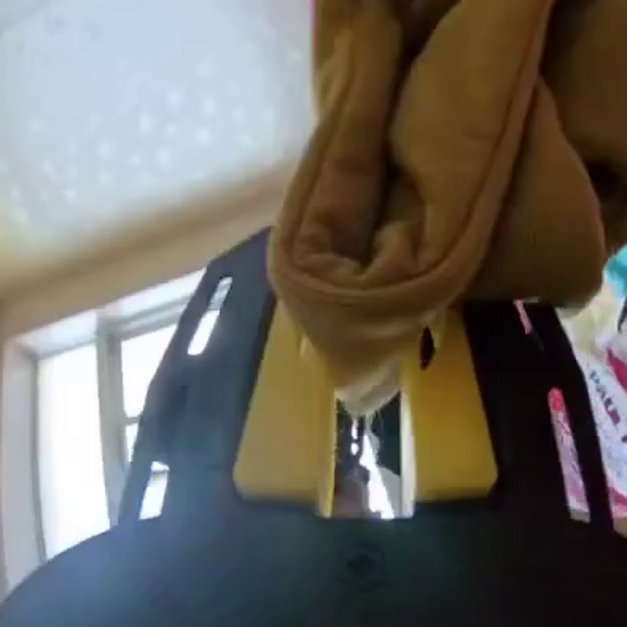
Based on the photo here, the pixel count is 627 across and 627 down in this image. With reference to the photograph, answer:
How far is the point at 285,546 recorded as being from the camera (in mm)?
54

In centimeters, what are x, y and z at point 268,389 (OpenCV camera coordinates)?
(-0.8, 1.3, 7.7)

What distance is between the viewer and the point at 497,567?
4.9cm

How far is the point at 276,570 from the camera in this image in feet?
0.169

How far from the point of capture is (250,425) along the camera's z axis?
0.239ft

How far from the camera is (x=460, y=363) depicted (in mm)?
78

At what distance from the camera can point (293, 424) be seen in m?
0.073

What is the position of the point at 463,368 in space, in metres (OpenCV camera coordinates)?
(0.027, 0.010, 0.077)

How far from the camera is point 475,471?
0.065 m

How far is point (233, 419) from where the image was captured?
0.073 meters

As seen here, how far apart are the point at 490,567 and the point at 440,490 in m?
0.016

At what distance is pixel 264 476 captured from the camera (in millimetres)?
67

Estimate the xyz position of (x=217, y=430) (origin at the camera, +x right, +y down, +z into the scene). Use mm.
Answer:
(-16, 19, 72)

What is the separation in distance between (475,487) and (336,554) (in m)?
0.024
